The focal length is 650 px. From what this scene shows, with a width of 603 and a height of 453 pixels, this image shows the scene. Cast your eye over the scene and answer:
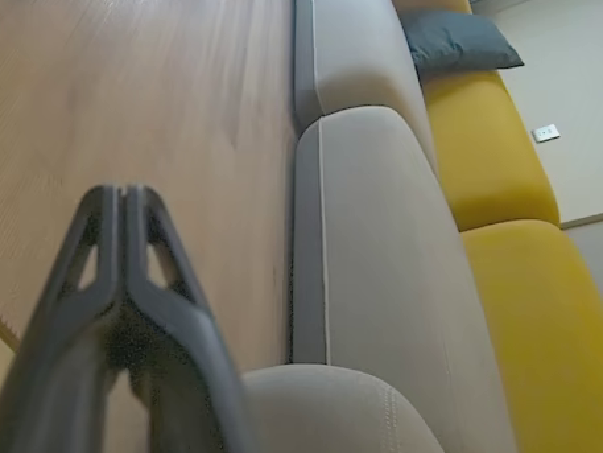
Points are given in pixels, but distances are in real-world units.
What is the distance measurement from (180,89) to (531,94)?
6.855 ft

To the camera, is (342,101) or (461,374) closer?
(461,374)

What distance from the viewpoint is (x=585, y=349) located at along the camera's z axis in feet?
6.01

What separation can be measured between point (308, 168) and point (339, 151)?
0.309 ft

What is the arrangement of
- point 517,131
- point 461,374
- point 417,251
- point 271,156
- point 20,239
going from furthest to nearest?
point 517,131, point 271,156, point 417,251, point 461,374, point 20,239

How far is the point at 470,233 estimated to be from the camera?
219.0cm

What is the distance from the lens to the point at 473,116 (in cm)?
250.1

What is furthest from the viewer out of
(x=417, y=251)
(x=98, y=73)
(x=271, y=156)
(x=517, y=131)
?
(x=517, y=131)

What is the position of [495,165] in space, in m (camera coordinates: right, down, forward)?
(0.614, -0.209, 2.301)

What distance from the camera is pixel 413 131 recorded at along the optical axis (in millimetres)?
1993

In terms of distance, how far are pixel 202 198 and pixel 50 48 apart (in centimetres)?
45.7

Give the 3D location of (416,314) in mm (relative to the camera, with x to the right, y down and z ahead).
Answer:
(205, 161, 1347)

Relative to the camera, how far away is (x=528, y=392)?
178.2cm

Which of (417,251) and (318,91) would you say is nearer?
(417,251)

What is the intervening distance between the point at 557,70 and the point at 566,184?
676 mm

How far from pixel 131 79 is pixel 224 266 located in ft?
1.32

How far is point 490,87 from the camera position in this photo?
260.2 cm

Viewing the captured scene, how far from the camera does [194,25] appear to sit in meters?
1.47

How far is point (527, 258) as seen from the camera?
2065mm

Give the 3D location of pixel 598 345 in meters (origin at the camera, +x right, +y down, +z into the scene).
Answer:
(0.705, 0.278, 1.841)

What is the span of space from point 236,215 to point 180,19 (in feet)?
1.52

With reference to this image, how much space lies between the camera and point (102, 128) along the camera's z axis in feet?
3.19
